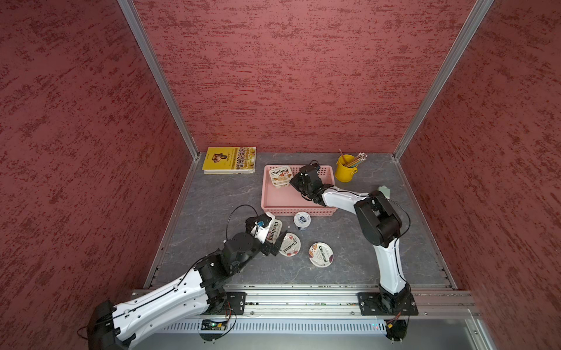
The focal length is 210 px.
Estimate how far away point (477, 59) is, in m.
0.753
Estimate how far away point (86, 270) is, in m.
0.595
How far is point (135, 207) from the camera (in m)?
0.779
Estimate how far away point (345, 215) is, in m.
0.982
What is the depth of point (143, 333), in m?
0.500
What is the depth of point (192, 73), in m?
0.904
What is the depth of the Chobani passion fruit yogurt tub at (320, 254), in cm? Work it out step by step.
Edges: (311, 263), (329, 245)
Actual size ≈ 9.8 cm
Size in pixels = √((329 - 311)² + (263 - 245)²) = 25 px
Depth = focal length · actual size / size in pixels = 210 · 9.8 / 25 = 82.3 cm
